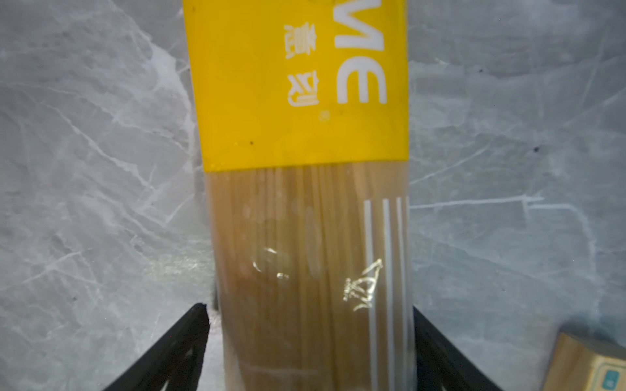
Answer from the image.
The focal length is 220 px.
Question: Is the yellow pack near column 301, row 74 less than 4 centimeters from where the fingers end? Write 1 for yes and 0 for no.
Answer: 0

